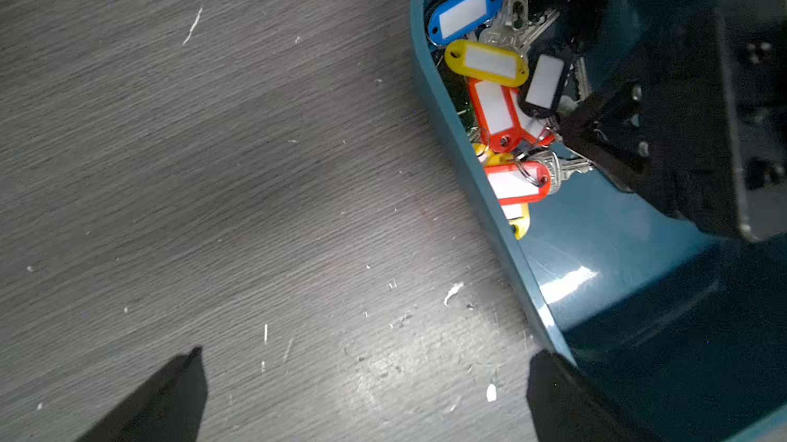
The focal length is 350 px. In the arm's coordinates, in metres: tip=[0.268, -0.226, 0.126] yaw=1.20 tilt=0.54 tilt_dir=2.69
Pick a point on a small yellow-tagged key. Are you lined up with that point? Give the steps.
Small yellow-tagged key: pixel (475, 60)
Spot straight below the gripper: (348, 283)
Error right in the picture ≈ 0.070 m
Error up in the picture ≈ 0.120 m
Picture right, in the arm's axes = (cos(yaw), sin(yaw)) = (cos(1.20), sin(1.20)) = (0.362, 0.932)
Picture up, in the arm's axes = (-sin(yaw), cos(yaw)) = (-0.932, 0.362)
Move = error right × picture right + error up × picture up = 0.070 × (0.362, 0.932) + 0.120 × (-0.932, 0.362) = (-0.087, 0.109) m
New position = tip + move = (0.268, -0.226) + (-0.087, 0.109) = (0.181, -0.117) m
Distance to move = √((-0.087)² + 0.109²) = 0.139 m
Lined up (within 0.02 m)? 0.139 ≥ 0.02, so no
